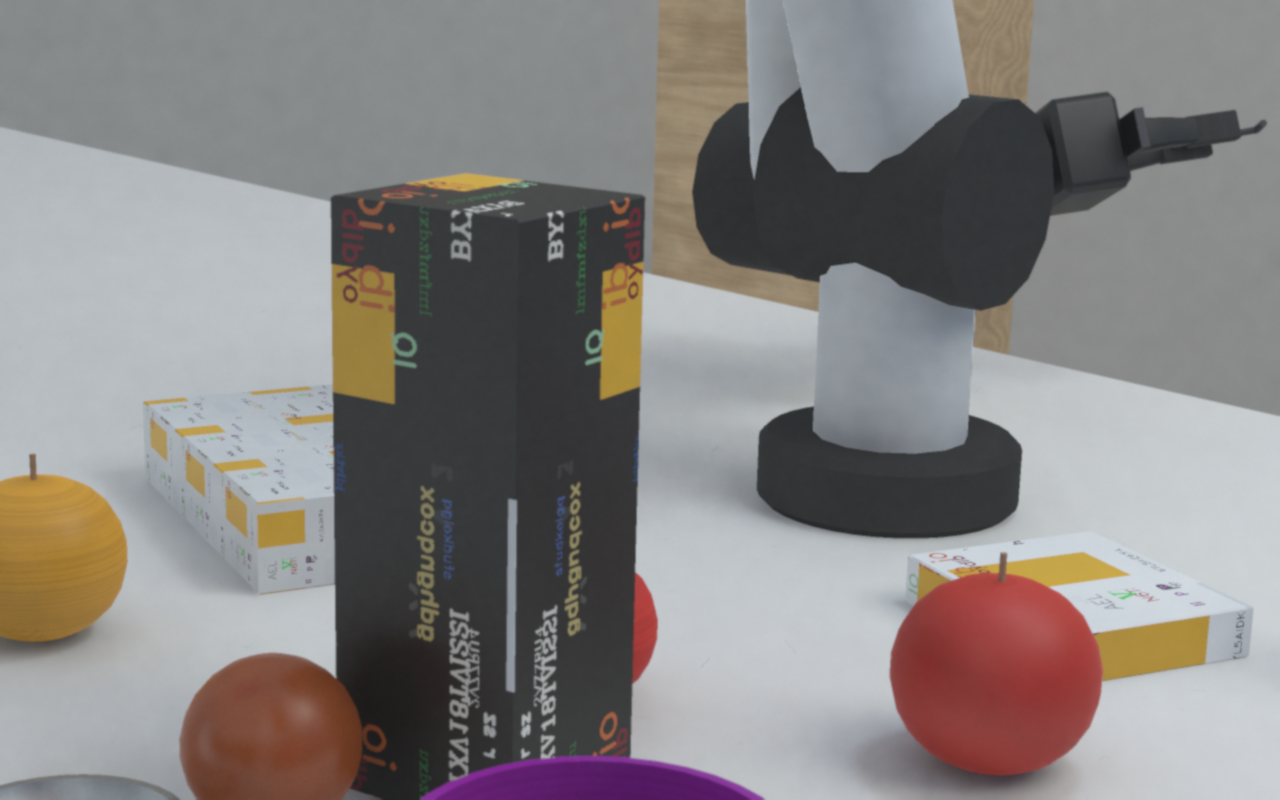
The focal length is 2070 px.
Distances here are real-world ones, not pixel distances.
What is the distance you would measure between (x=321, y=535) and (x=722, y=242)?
0.401m

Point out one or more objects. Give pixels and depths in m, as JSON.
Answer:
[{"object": "box", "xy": [485, 472], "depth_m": 0.629}]

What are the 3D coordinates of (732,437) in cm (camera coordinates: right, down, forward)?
(5.1, 2.1, 113.7)

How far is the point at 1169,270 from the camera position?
328.8 centimetres

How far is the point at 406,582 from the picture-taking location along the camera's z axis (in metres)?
0.655

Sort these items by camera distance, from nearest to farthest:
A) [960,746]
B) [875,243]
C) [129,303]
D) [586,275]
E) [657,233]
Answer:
[586,275], [960,746], [875,243], [129,303], [657,233]

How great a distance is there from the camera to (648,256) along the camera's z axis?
143.02 inches

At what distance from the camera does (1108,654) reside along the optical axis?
2.611 feet

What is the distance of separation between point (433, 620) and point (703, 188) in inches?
22.79

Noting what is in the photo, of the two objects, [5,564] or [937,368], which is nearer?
[5,564]

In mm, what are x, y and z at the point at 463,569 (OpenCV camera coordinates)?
(-55, 52, 641)

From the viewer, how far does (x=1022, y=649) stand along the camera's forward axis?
2.230 ft

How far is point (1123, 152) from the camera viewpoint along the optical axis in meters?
1.189

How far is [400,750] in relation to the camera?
67.1cm

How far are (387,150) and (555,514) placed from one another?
321.3 cm

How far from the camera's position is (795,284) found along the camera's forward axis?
2501mm

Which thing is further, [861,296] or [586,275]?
[861,296]

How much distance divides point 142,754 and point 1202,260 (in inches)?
109.64
